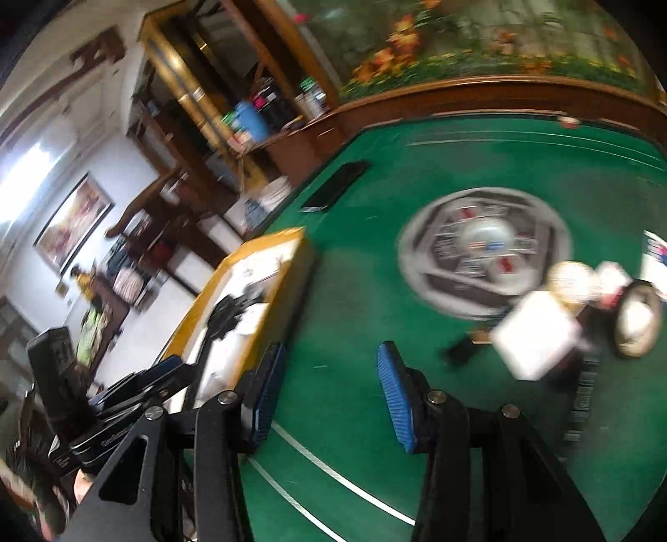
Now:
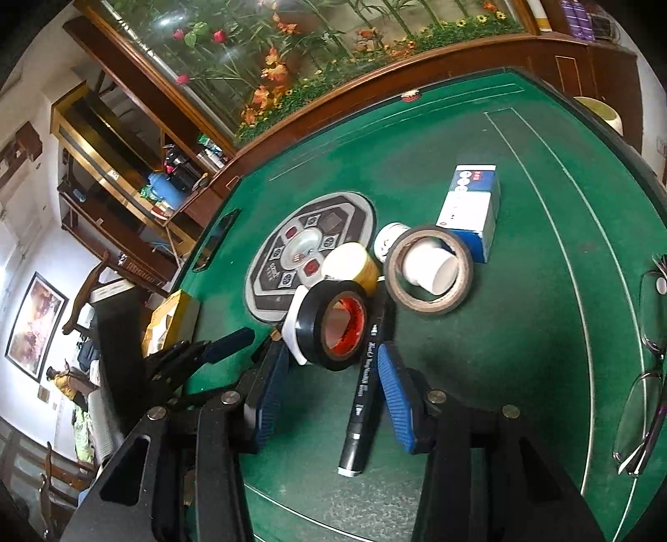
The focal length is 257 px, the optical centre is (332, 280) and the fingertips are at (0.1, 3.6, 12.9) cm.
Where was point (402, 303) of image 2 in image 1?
[618, 341]
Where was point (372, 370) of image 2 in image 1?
[587, 397]
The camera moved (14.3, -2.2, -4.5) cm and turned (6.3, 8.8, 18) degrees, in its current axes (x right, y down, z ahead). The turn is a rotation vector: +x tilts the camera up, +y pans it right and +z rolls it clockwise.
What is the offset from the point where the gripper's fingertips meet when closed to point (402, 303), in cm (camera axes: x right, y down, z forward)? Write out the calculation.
Same point in image 1: (618, 341)
Lens distortion: too large to triangulate
Depth by eye ≈ 16.0 cm
Right of the camera ≈ 4.5 cm
Down from the camera ≈ 1.5 cm
From the fingertips = (right, down, depth) − fingertips = (4.5, 1.5, 16.0) − (0.1, 3.6, 12.9) = (4.4, -2.1, 3.1) cm
Between the fingers? no
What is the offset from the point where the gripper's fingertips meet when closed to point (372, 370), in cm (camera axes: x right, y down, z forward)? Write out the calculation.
Same point in image 1: (587, 397)
Lens distortion: too large to triangulate
Depth by eye ≈ 15.6 cm
Right of the camera ≈ 2.5 cm
Down from the camera ≈ 5.8 cm
From the fingertips = (right, down, depth) − fingertips = (2.5, 5.8, 15.6) − (0.1, 3.6, 12.9) = (2.4, 2.2, 2.7) cm
Between the fingers? no
